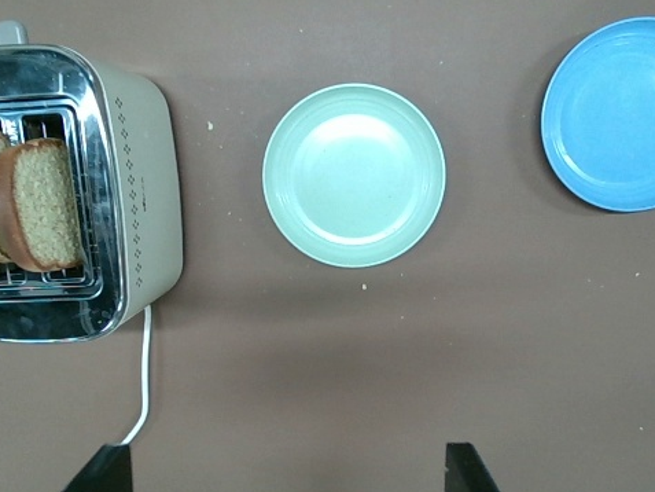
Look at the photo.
(1) Tell me the distance between the camera and the surface at (188, 455). Report lengths in inches.
Solution: The camera is 26.5 inches from the surface at (188, 455).
(2) What distance is there between the surface at (360, 191) and the surface at (592, 292)? Report lengths in inches.
Solution: Around 11.6 inches, point to point.
(3) I need the actual distance from the surface at (470, 462) to the surface at (418, 323), not the on-screen one. Report lengths in inches.
Solution: Close to 19.8 inches.
(4) Judging from the image, how far is the surface at (188, 455) from the surface at (584, 131)? Report lengths in inches.
Solution: Roughly 23.9 inches.
(5) Tell me the distance between the camera and the surface at (584, 131). Report lengths in inches.
Solution: That's 22.6 inches.
(6) What's the difference between how far the surface at (224, 349) is and how far the surface at (470, 462) is from the camera? Report lengths in inches.
Solution: Around 20.1 inches deeper.
(7) From where this photo was taken, how far away is the surface at (360, 191)? Report lengths in inches.
Solution: The surface at (360, 191) sits about 23.5 inches away.
